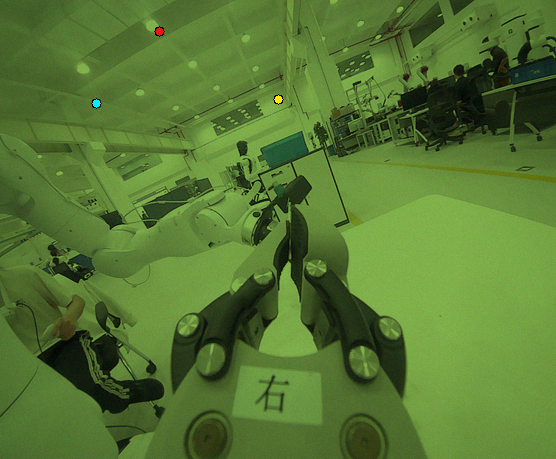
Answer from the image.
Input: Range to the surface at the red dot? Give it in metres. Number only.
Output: 3.17
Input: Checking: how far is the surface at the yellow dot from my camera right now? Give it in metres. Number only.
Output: 6.22
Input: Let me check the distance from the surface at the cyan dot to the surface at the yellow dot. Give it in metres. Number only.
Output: 4.55
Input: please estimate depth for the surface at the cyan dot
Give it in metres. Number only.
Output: 4.04
